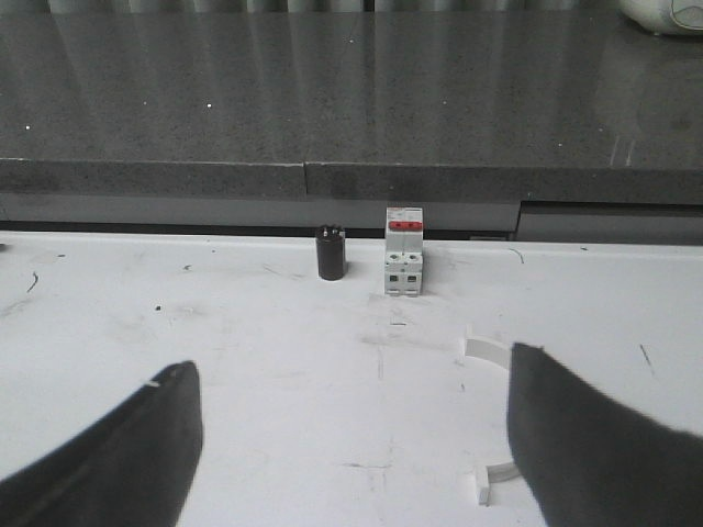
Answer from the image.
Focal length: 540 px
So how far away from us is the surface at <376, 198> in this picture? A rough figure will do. 571 mm
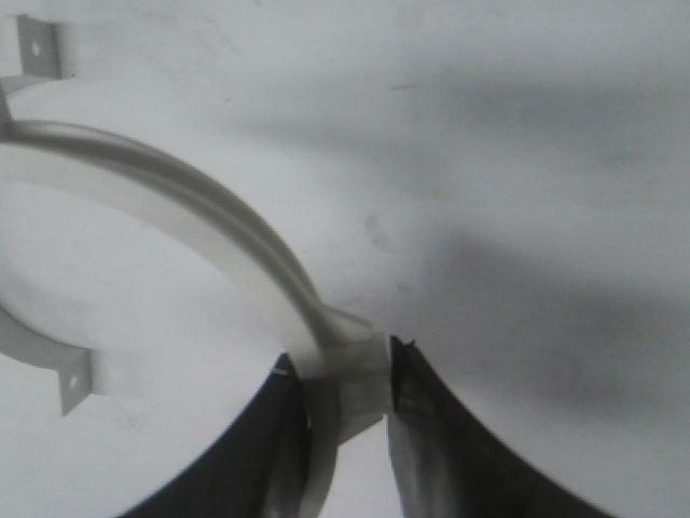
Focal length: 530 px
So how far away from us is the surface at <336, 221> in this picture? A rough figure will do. 203 mm
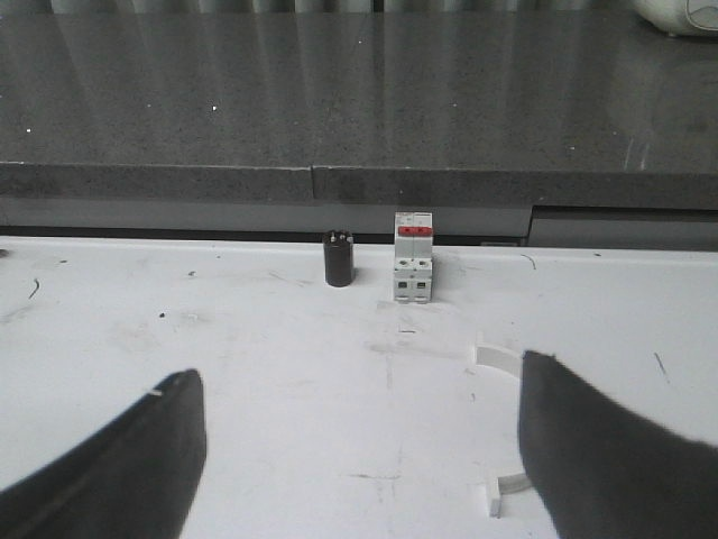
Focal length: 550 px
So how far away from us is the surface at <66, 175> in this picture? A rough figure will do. 584 mm
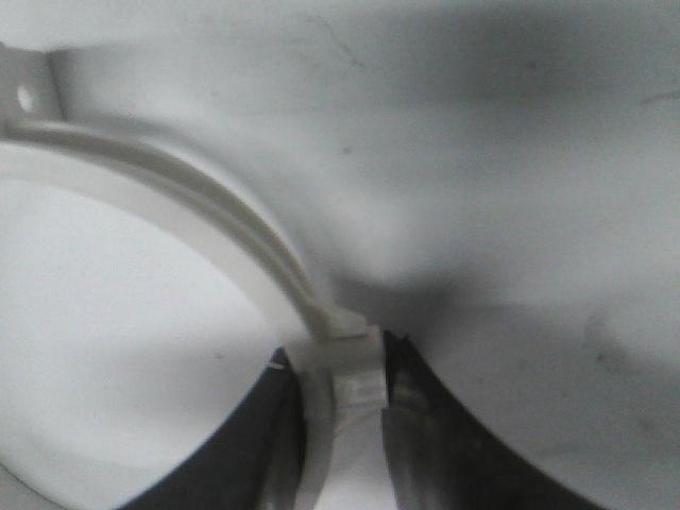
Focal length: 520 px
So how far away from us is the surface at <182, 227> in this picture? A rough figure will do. 95 mm
